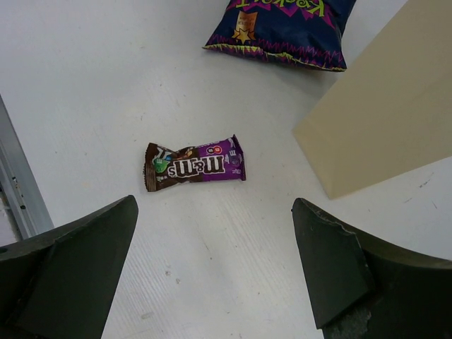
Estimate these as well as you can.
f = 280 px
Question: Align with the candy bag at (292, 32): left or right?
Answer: Right.

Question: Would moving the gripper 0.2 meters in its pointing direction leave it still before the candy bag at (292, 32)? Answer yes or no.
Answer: Yes.

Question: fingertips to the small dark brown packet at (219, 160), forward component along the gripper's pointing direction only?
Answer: 15.3 centimeters.

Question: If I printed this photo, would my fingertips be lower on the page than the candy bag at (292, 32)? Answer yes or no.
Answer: Yes.

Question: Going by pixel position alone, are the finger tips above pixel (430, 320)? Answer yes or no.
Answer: Yes.

